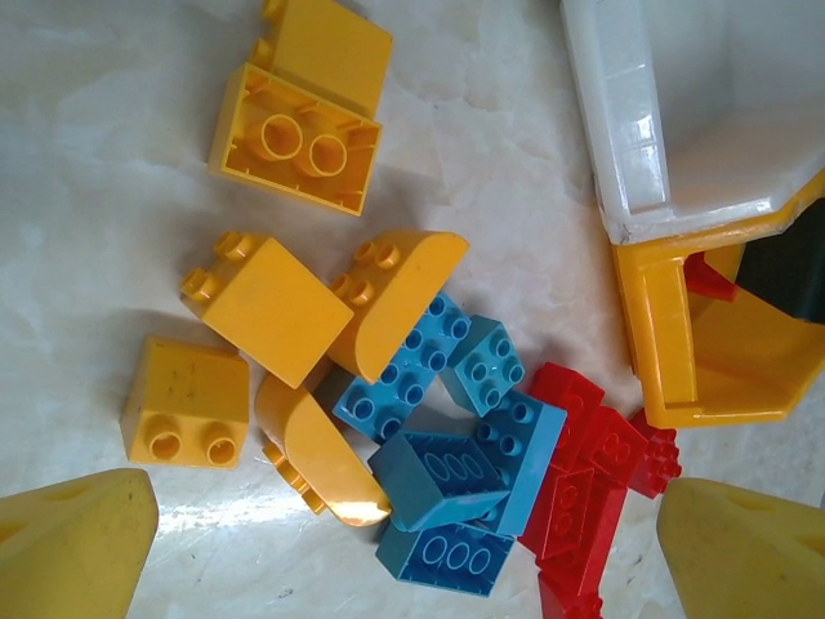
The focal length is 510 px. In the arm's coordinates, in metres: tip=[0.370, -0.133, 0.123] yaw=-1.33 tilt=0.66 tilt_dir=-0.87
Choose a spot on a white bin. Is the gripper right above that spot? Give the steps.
White bin: at (643, 142)
Going straight down, the gripper lands at: (249, 377)
Gap right in the picture ≈ 0.172 m
Gap up in the picture ≈ 0.085 m
Picture right, in the arm's axes = (cos(yaw), sin(yaw)) = (cos(-1.33), sin(-1.33)) = (0.238, -0.971)
Picture up, in the arm's axes = (-sin(yaw), cos(yaw)) = (0.971, 0.238)
Move = gap right × picture right + gap up × picture up = 0.172 × (0.238, -0.971) + 0.085 × (0.971, 0.238) = (0.123, -0.147) m
Target = tip + move = (0.370, -0.133) + (0.123, -0.147) = (0.493, -0.280) m
Length of the move = √(0.123² + (-0.147)²) = 0.192 m
Lined up (within 0.02 m)? 0.192 ≥ 0.02, so no
